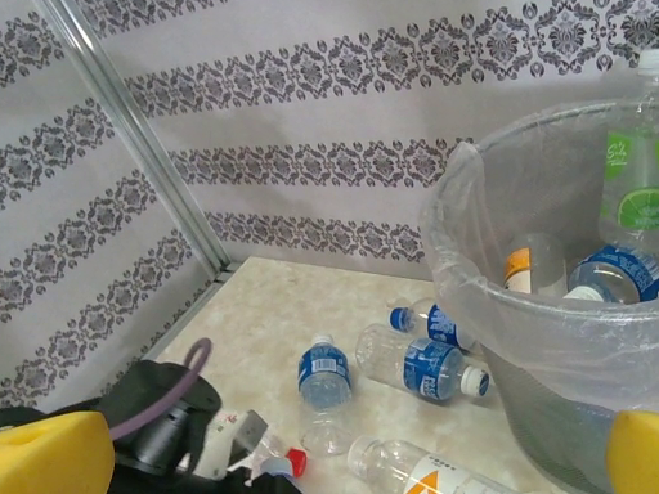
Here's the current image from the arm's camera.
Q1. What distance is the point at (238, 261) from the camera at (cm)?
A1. 102.9 centimeters.

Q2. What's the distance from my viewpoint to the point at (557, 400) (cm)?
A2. 37.1 centimeters.

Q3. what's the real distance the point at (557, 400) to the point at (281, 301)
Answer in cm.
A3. 53.9 centimeters.

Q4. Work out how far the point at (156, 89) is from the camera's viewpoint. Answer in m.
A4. 0.800 meters.

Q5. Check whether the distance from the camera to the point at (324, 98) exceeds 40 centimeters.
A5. Yes.

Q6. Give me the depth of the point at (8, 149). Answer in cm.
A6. 74.1 centimeters.

